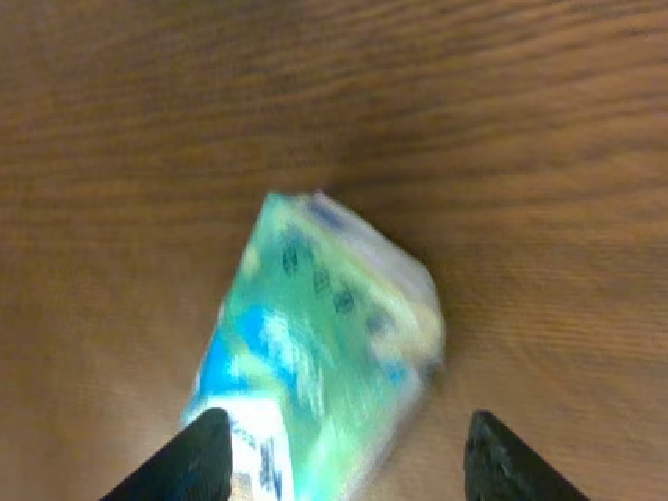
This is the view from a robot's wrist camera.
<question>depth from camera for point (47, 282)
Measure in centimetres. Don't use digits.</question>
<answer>Twenty-one centimetres.</answer>
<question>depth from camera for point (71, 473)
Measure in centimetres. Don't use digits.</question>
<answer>Twenty-two centimetres.</answer>
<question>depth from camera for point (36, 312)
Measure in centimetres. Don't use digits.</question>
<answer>Twenty-two centimetres.</answer>
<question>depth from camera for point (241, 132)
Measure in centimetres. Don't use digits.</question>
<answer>Sixteen centimetres.</answer>
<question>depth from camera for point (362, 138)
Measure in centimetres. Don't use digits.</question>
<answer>Fourteen centimetres.</answer>
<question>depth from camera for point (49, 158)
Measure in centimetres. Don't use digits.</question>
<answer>Twenty centimetres.</answer>
